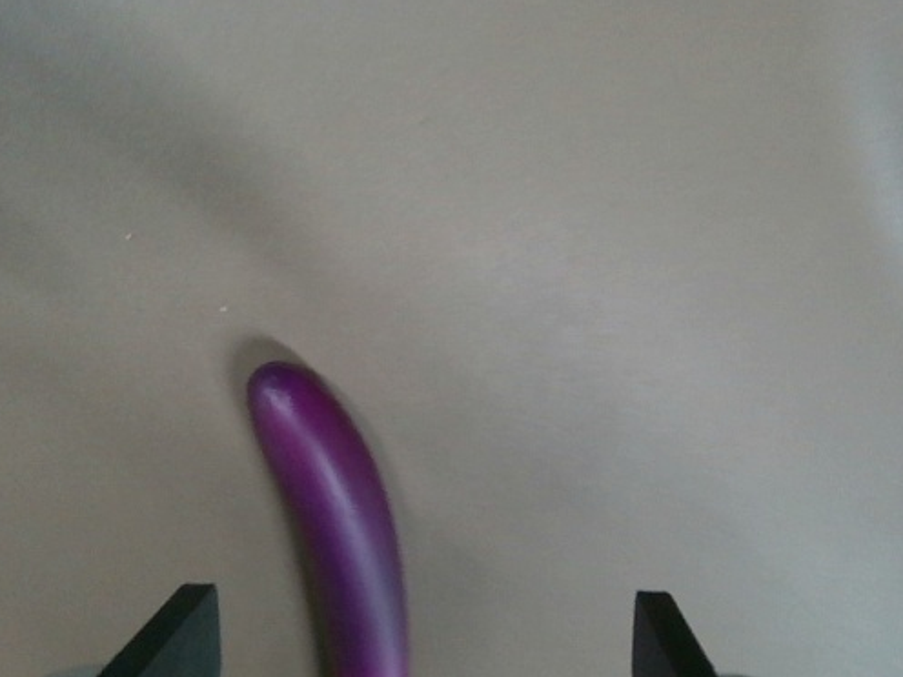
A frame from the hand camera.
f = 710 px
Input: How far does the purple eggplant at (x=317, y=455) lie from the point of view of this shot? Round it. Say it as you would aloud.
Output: eleven inches
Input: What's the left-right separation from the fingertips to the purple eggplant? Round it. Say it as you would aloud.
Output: left by two inches
